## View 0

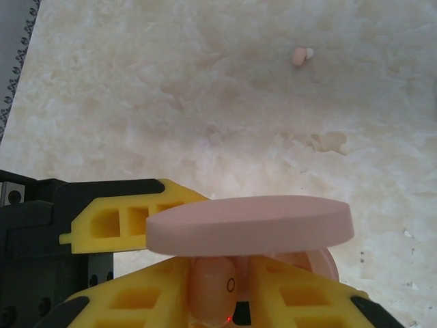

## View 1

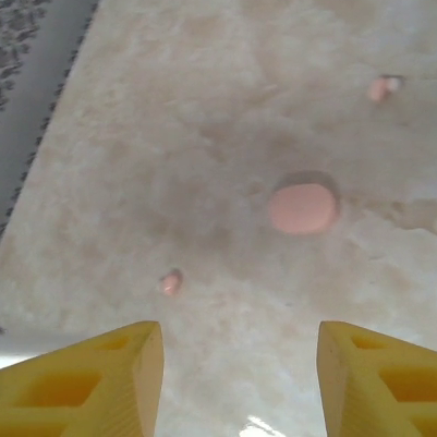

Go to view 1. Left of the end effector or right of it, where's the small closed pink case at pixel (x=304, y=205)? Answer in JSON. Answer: {"estimate": "right"}
